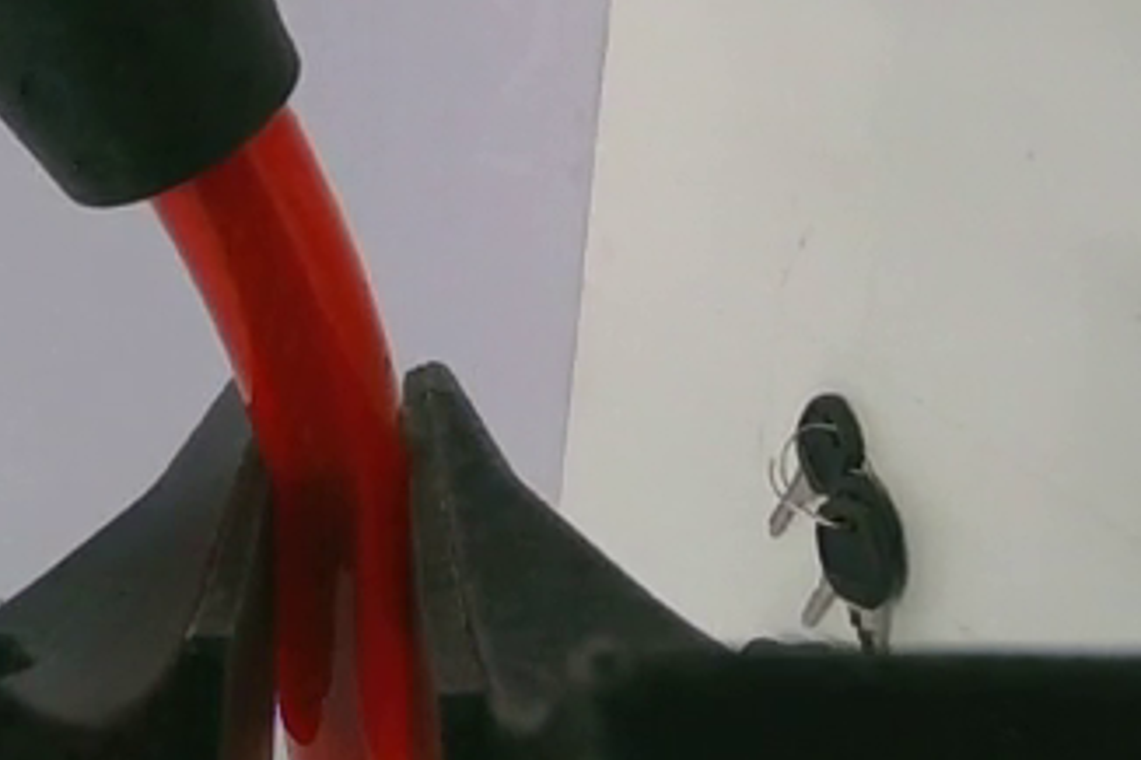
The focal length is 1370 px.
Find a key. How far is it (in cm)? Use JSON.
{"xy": [855, 541], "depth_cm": 36.0}
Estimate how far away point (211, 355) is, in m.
0.56
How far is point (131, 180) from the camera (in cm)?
9.4
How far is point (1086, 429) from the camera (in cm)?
29.1
